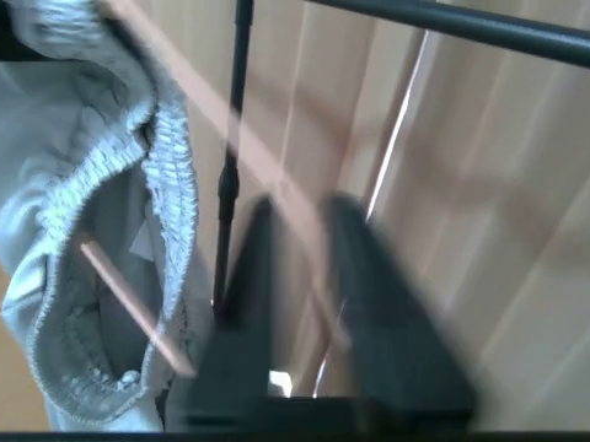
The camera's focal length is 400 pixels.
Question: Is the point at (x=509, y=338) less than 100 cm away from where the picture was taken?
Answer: yes

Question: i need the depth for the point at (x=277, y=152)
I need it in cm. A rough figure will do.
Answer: 73 cm from the camera.

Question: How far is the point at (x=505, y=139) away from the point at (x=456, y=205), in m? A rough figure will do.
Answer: Approximately 0.12 m.

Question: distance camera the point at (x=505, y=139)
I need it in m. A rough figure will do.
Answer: I'd estimate 0.50 m.

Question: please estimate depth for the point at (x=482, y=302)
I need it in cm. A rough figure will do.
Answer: Looks like 63 cm.

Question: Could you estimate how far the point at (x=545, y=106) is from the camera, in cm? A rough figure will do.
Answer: It's about 46 cm away.

